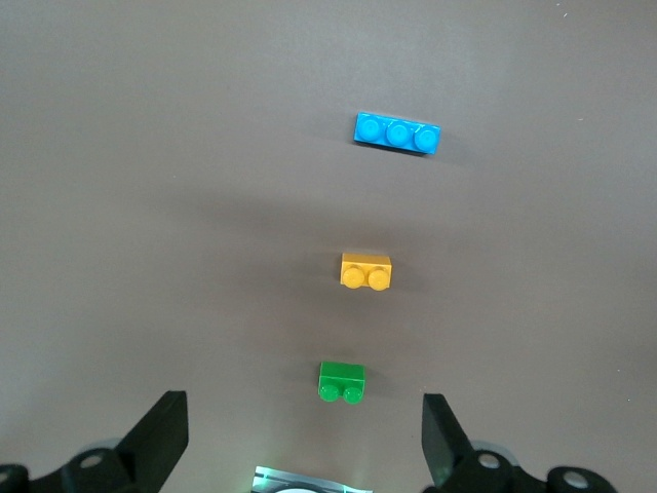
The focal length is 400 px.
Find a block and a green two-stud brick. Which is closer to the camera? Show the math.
Block: pixel (393, 133), depth ≈ 43.8 cm
Green two-stud brick: pixel (341, 379), depth ≈ 54.9 cm
Depths: 43.8 < 54.9
Closer to the camera: block
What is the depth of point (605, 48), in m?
0.449
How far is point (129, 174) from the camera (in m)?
0.511
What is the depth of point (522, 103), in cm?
46.9
